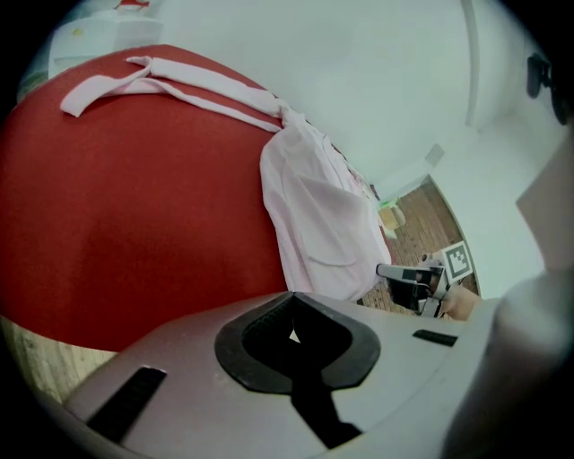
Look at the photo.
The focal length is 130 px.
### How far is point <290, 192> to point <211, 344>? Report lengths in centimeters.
~16.4cm.

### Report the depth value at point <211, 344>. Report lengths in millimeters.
~44mm.

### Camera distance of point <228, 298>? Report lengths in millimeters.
~85mm.

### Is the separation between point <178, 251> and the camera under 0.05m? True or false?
False.

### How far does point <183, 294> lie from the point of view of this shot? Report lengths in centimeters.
~6.7cm.

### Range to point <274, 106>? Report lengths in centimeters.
~29.5cm.

